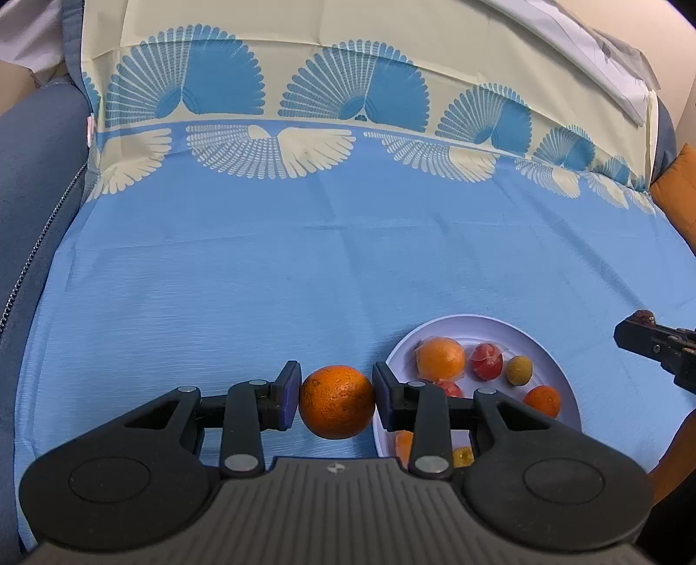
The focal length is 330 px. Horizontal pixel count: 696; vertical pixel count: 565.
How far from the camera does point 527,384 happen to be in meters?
0.256

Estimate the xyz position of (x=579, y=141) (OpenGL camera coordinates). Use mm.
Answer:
(646, 398, -621)

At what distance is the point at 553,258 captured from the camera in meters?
0.398

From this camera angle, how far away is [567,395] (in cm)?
23.3

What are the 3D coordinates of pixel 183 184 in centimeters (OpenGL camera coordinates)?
(-20.8, 14.3, -38.4)

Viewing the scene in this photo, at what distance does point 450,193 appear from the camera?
452 mm

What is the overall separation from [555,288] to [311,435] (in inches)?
13.93

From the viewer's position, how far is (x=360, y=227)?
37.2cm

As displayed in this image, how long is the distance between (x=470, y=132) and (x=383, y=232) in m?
0.394

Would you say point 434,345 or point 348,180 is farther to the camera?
point 348,180

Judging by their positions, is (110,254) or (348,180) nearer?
(110,254)

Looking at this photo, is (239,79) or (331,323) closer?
(331,323)

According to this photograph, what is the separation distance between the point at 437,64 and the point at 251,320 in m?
0.540

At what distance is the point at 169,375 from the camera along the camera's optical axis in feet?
0.740

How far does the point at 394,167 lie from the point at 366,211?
13.1 centimetres

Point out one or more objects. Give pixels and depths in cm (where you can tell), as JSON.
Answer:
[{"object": "blue cloth", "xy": [261, 278], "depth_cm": 30.6}, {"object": "small yellow-green fruit", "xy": [519, 370], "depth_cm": 24.9}, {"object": "dark fruit", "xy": [645, 317]}, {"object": "plate", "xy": [530, 349], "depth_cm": 26.6}, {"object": "red fruit", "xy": [486, 361], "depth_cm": 24.8}, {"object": "small mandarin", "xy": [542, 400], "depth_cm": 22.2}]

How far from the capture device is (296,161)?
43.9cm

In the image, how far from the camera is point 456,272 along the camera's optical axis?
0.347 metres
